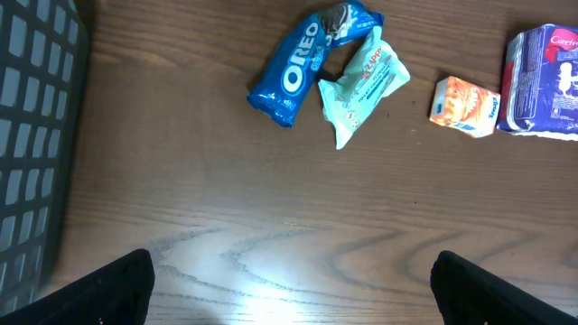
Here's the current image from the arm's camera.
In the wrist camera image, what side-to-side and up-down translation aligns the tool tip with the snack at (376, 73)? Reply in plain English.
Move 4 inches right and 1 inch up to align with the snack at (376, 73).
from the fingertips, is the packet at (466, 104) under 8 inches away
Write 1 for yes and 0 for no.
0
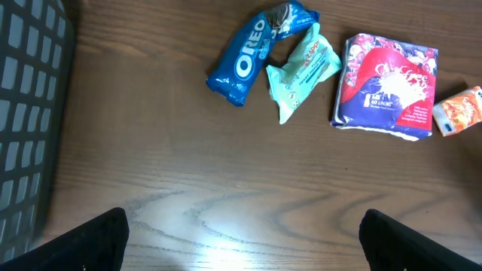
In the wrist camera image, what side-to-side and up-down translation aligns the tool tip with the snack at (313, 64)? Reply in plain English.
Move 4 inches right and 1 inch up to align with the snack at (313, 64).
from the fingertips, is the packet at (384, 105) under 5 inches away
Write 1 for yes and 0 for no.
0
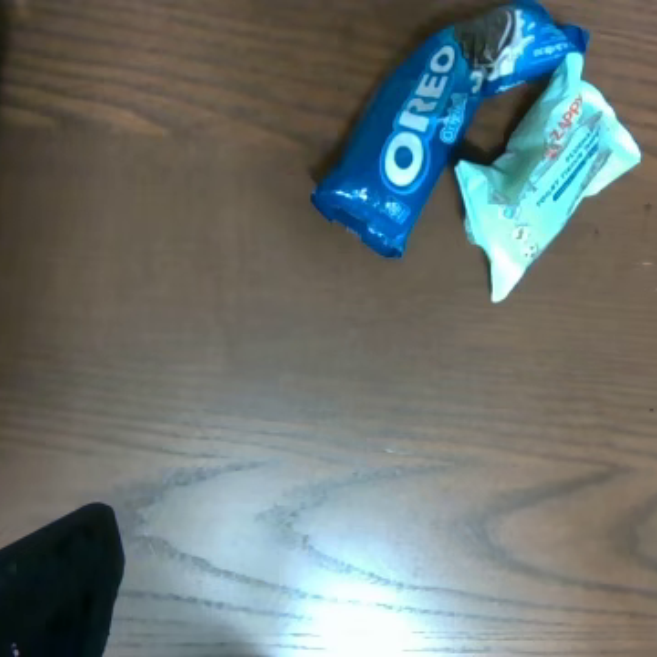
In the wrist camera image, what side-to-side and up-down translation aligns the tool tip with the packet at (502, 48)? Reply in plain English.
Move 2 inches right and 3 inches up to align with the packet at (502, 48).
from the fingertips, is the snack at (572, 148) under 5 inches away
Write 1 for yes and 0 for no.
0
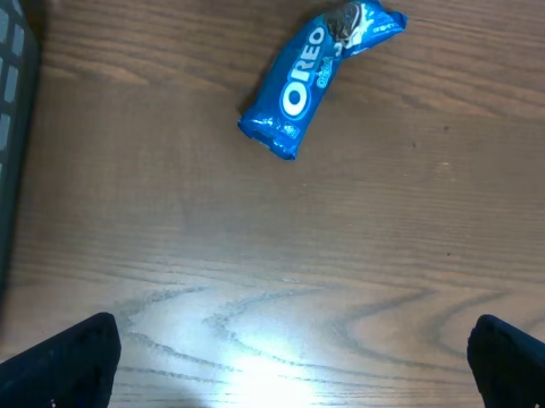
In the wrist camera image, what side-to-side and up-down translation aligns the tool tip with the blue Oreo pack at (343, 32)? Reply in plain English.
Move 2 inches right and 3 inches up to align with the blue Oreo pack at (343, 32).
